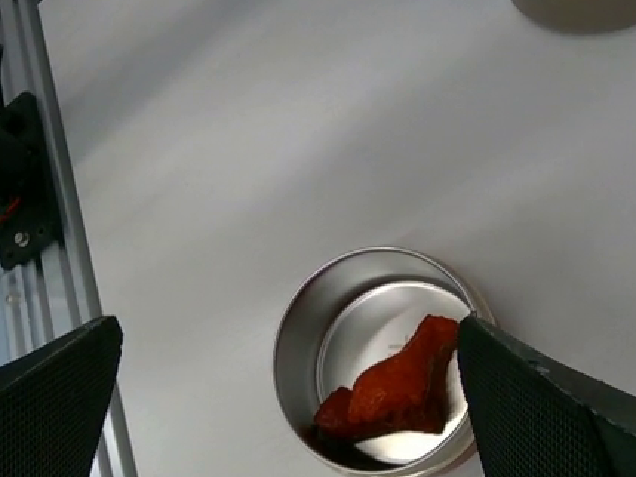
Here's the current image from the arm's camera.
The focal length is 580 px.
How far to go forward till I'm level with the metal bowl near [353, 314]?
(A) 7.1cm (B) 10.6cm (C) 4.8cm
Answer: (B) 10.6cm
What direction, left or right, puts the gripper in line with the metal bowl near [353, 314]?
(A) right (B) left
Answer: (A) right
